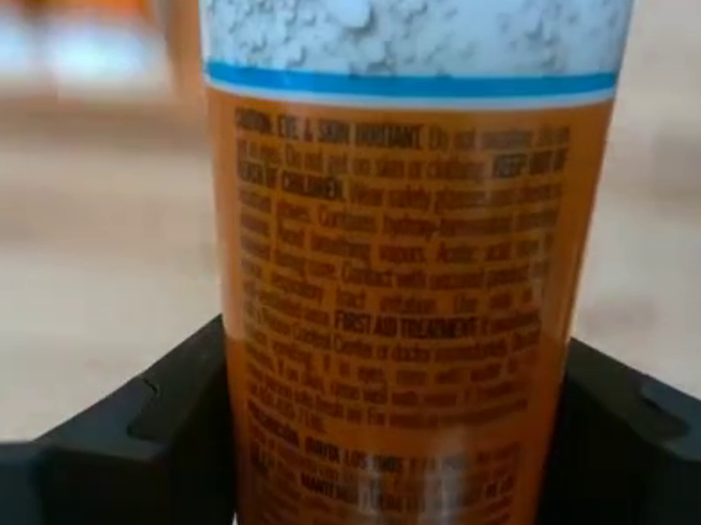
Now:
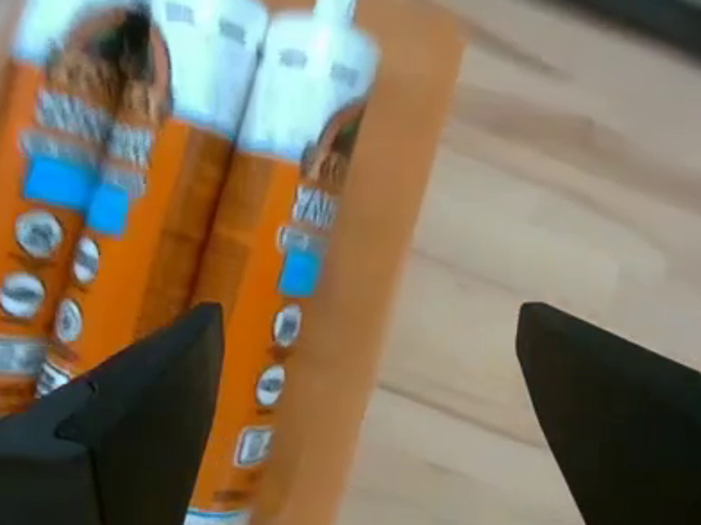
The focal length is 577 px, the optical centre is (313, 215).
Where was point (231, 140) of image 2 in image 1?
out of view
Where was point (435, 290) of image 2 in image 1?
out of view
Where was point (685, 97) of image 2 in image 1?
out of view
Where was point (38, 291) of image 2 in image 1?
out of view
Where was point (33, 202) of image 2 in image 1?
out of view
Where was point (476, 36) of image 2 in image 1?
out of view
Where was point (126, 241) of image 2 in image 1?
out of view
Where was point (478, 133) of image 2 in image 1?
out of view
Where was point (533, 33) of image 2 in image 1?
out of view
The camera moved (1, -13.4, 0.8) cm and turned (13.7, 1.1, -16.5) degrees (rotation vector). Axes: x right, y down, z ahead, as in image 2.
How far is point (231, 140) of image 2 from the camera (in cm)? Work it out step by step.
In image 1: out of view, so can't triangulate
Depth by eye ≈ 23.0 cm
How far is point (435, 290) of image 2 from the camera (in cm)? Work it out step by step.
In image 1: out of view, so can't triangulate
Depth by eye ≈ 29.6 cm
